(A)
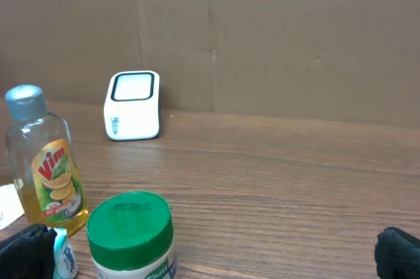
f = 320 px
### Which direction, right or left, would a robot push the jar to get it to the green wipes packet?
Left.

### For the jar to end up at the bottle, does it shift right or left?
Left.

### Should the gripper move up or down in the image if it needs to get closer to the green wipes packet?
Down.

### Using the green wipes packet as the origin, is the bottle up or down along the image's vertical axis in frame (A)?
Up.

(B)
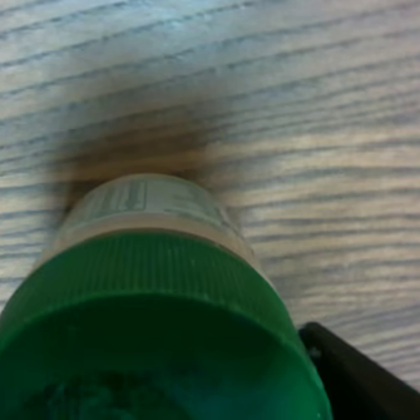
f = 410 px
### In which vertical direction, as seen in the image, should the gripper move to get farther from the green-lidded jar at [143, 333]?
Down.

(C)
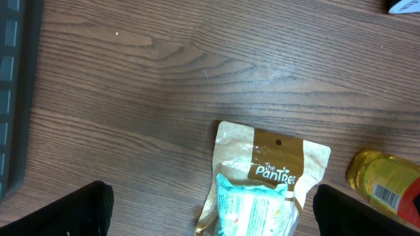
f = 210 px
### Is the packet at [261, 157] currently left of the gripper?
No.

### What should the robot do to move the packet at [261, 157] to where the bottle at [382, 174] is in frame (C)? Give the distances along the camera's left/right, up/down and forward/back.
12.9 cm to the right, 1.6 cm down, 1.4 cm back.

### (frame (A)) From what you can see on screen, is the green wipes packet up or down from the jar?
Down.

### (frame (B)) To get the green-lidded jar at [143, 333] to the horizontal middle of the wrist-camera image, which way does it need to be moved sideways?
Right.

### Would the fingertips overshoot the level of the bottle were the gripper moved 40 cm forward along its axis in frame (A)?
Yes.

